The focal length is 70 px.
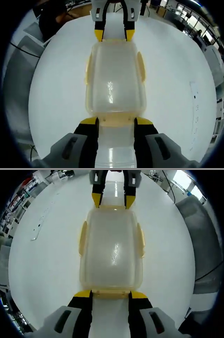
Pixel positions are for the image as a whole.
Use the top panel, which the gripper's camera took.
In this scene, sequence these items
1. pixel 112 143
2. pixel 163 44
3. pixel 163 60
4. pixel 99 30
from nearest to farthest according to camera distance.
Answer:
pixel 112 143, pixel 99 30, pixel 163 60, pixel 163 44

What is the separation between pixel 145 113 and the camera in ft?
0.41

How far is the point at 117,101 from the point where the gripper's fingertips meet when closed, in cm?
2.7

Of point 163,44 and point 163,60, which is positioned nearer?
point 163,60

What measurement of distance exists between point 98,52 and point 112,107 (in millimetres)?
129

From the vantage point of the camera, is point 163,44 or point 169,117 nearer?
point 169,117

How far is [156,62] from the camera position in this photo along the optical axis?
16.3cm

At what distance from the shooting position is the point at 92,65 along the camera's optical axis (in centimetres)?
15.5

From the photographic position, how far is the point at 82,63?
162 millimetres

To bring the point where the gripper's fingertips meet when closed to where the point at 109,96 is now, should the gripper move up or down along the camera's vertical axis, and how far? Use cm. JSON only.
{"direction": "up", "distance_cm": 3.4}

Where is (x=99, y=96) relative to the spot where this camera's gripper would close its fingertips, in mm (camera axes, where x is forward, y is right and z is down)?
(7, -39, -35)

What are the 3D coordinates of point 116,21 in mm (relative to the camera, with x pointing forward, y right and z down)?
(234, 8, -278)

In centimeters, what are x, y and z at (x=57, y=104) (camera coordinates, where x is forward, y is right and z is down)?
(12.9, -13.2, 4.5)

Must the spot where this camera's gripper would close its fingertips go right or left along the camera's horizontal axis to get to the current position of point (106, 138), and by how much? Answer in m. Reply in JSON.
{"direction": "left", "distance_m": 0.026}

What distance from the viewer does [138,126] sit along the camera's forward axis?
0.08 m

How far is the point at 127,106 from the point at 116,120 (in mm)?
31

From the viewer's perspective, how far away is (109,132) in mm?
115

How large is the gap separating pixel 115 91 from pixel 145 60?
0.342ft

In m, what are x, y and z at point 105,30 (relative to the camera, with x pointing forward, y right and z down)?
(0.206, -0.032, -0.190)

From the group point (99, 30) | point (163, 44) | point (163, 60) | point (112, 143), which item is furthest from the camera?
point (163, 44)

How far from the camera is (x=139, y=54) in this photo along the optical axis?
0.17 m

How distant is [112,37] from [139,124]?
0.749 ft

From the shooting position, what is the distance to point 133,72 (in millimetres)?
152

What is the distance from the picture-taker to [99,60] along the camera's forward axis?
159 mm

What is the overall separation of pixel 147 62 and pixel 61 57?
0.24 metres

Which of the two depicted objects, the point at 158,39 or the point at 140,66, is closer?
the point at 140,66

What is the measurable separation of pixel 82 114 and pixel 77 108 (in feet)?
0.06
